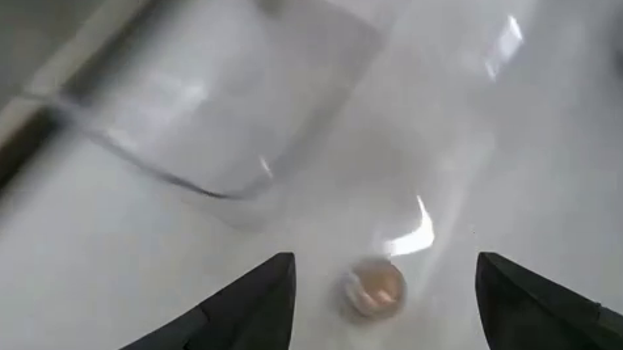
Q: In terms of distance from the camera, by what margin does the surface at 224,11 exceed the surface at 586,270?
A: 0.090 m
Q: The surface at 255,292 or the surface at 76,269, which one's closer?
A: the surface at 255,292
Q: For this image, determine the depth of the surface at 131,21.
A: 0.391 m
